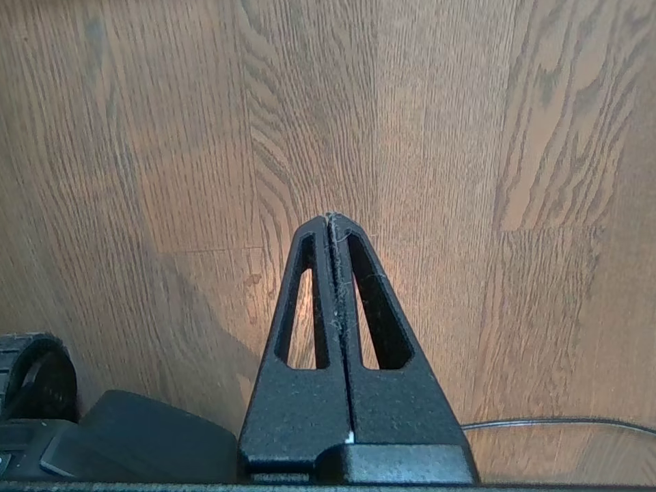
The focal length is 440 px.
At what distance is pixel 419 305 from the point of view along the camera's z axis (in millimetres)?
513

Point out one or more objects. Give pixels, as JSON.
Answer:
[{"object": "thin cable", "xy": [592, 421]}]

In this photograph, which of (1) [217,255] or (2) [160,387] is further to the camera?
(2) [160,387]

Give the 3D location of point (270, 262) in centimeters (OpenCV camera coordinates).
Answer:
(-6.5, 1.9, 48.6)

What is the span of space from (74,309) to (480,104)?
49.7 centimetres

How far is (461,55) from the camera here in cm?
41.6

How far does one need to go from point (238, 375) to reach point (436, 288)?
0.264 metres

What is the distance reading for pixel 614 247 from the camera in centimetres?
50.1

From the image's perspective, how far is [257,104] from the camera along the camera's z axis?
422 millimetres

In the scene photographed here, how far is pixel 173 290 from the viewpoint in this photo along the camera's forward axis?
494 millimetres

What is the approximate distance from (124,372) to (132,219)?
0.209m

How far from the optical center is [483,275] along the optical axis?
0.501 m

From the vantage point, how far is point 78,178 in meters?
0.439

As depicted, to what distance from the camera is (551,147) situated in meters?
0.454

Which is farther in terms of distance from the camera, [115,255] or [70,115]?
[115,255]

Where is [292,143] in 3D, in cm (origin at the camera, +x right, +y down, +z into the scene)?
(-3.7, -10.2, 43.8)

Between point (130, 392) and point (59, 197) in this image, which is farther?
point (130, 392)

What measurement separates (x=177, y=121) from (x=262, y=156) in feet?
0.295
